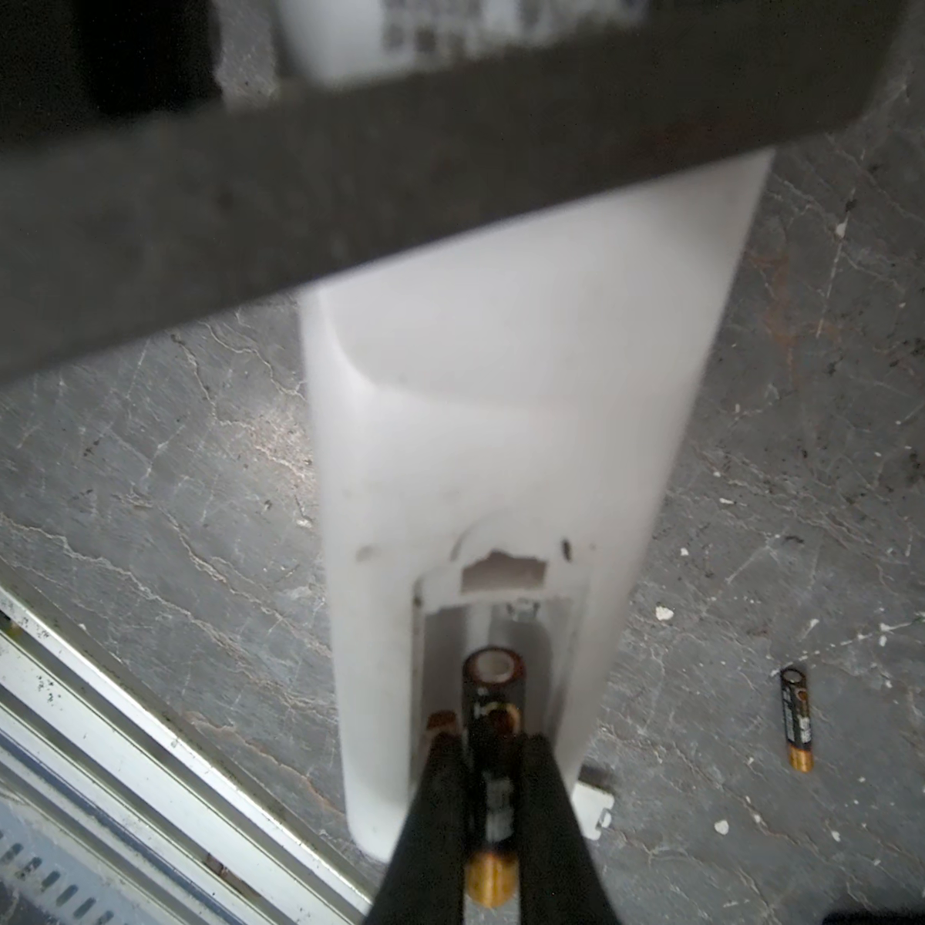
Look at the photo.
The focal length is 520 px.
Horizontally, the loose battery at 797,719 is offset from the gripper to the right.
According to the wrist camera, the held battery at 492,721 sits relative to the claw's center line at 0.017m up.
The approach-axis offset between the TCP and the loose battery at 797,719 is 0.091m.
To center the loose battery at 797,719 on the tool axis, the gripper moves 0.133m right and 0.107m down.
